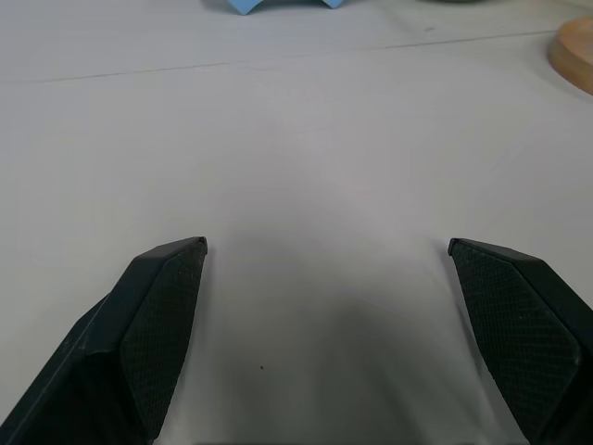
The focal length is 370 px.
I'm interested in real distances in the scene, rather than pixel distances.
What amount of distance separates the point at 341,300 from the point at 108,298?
6.2 centimetres

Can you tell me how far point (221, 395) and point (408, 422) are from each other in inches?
1.74

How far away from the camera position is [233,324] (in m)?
0.099

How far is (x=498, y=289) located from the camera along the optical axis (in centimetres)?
7.8

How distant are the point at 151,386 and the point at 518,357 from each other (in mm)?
69

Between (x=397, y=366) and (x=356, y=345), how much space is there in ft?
0.037

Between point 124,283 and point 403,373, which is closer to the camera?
point 124,283

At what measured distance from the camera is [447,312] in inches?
4.05

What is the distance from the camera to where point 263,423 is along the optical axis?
0.274 ft

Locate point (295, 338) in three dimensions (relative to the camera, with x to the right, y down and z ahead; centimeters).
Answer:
(0.0, 3.1, 9.7)

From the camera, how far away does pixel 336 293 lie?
108 mm

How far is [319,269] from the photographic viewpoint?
113mm

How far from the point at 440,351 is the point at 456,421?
0.054 ft

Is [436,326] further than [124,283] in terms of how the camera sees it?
Yes

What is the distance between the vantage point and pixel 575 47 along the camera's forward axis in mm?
209

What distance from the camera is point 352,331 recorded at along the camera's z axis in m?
0.099

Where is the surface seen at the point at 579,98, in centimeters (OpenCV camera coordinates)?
(16.3, -7.2, 20.7)

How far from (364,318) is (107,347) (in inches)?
2.61

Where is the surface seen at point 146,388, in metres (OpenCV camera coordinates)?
(-0.026, 0.029, 0.064)

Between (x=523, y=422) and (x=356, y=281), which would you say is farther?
(x=356, y=281)

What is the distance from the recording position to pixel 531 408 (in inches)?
2.59
